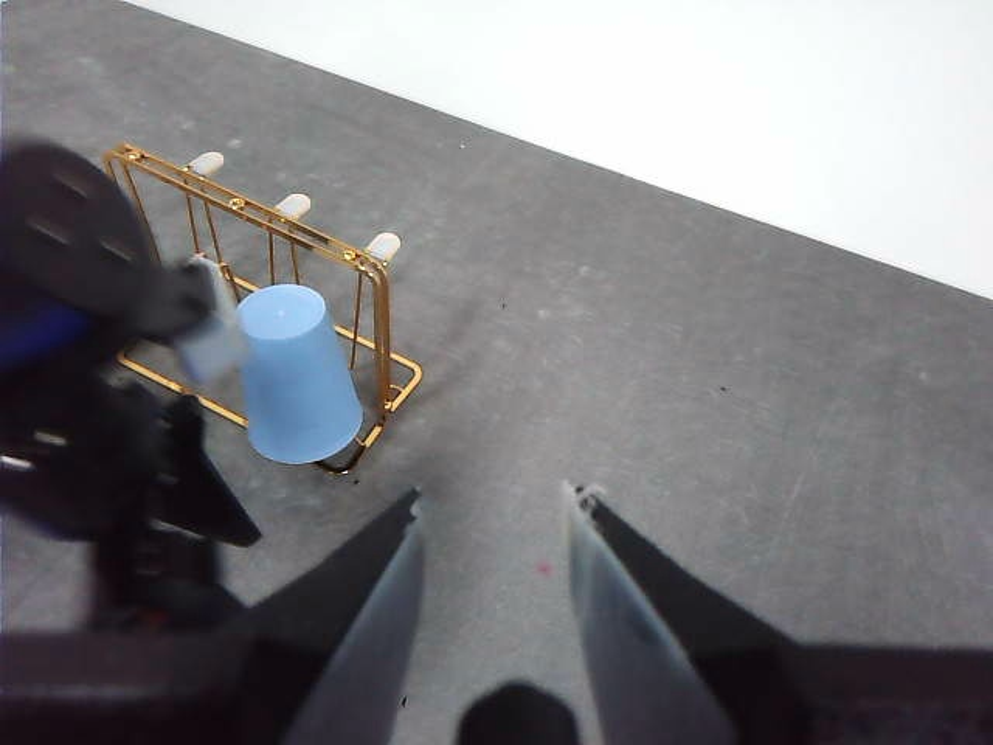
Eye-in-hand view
Operator: Gripper needs to face the gold cup rack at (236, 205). What's the shift across and up/down (inches)?
Robot: Left: 7.1 inches; up: 0.2 inches
Operator: In a straight line, how far is the ribbed blue cup from the fingertips (inches)?
Robot: Roughly 13.5 inches
Operator: How far does the arm still need to advance before the fingertips are even with the gold cup rack (inches)?
Robot: Roughly 14.1 inches
